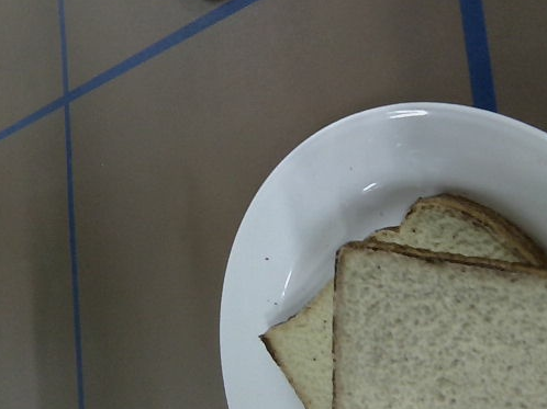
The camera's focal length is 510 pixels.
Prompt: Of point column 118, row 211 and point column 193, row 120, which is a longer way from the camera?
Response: Point column 118, row 211.

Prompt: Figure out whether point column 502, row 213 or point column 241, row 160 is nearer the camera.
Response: Point column 502, row 213.

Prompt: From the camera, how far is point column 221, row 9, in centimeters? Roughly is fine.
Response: 34 cm.

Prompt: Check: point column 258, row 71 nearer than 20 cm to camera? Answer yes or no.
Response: No.

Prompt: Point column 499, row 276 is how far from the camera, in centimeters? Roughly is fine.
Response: 17 cm.

